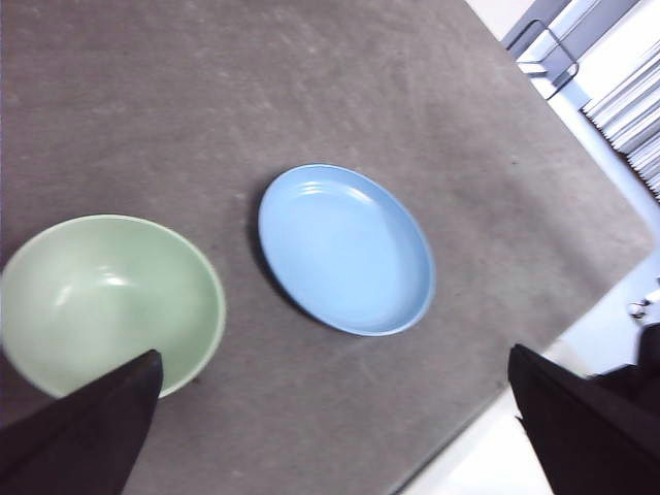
<question>What side-to-side motion aligns the claw with the blue plate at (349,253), in cm?</question>
<answer>1.1 cm right</answer>
<question>What side-to-side motion aligns the claw with the green bowl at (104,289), in cm?</question>
<answer>18.1 cm left</answer>
<question>how far do I still have to push forward to be even with the green bowl
(in cm)</question>
<answer>22.4 cm</answer>
